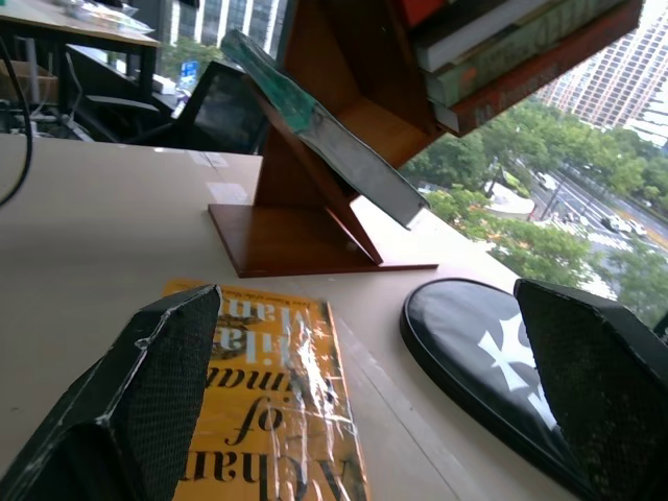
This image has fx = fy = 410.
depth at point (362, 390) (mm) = 334
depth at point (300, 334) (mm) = 349
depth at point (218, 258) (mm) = 448
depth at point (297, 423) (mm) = 271
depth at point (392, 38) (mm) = 354
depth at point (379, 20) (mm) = 354
